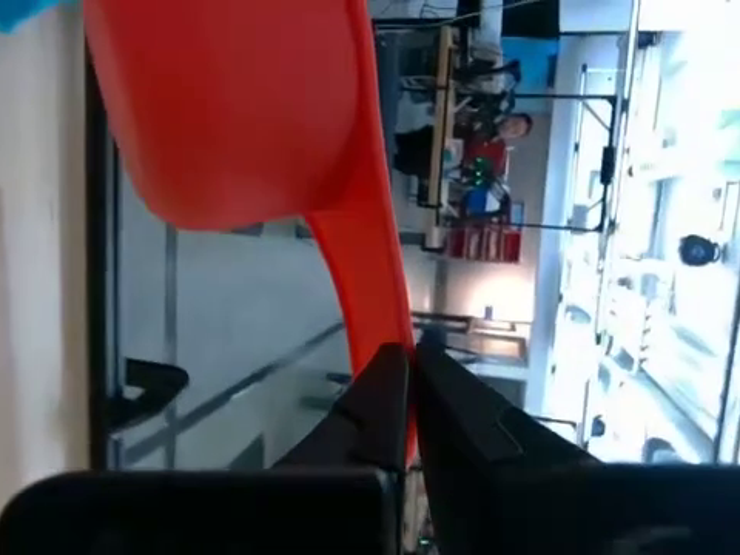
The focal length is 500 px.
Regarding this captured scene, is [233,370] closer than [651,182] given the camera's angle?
Yes

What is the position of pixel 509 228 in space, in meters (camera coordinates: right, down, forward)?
(1.168, -0.407, 4.204)

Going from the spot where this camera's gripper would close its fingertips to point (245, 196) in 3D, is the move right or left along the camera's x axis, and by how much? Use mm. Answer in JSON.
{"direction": "left", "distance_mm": 37}

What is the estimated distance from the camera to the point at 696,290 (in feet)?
12.391

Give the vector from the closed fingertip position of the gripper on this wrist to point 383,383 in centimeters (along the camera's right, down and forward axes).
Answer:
(-0.7, -0.1, -2.6)

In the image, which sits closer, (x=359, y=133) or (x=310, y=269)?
(x=359, y=133)

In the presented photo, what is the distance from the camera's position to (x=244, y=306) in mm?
2466

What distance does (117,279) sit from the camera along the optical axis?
1.352 ft

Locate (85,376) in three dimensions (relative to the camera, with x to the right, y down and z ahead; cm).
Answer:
(-23.3, 8.2, 40.5)

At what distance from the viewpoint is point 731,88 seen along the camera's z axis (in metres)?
3.518

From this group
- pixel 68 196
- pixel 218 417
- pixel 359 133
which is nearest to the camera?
pixel 359 133

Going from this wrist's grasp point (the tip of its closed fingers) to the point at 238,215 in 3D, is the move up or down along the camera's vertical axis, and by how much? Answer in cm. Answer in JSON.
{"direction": "up", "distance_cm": 3.3}

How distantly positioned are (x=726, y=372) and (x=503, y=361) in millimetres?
1671

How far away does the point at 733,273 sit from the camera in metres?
3.463

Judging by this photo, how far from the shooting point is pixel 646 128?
412.1 centimetres

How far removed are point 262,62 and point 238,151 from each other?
0.018m

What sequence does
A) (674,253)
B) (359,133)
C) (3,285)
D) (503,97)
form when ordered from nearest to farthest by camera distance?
(359,133) → (3,285) → (503,97) → (674,253)

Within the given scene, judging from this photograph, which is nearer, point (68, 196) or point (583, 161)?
point (68, 196)

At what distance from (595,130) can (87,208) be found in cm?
439.7

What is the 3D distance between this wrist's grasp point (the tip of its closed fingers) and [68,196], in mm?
366

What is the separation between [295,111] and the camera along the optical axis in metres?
0.101

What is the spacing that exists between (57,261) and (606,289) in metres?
4.558

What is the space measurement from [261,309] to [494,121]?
2.217m

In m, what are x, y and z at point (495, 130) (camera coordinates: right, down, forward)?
(0.935, -1.096, 3.731)

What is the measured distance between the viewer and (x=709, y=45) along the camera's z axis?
3.695m

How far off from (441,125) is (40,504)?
3.394 metres

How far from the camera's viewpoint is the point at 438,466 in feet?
0.260
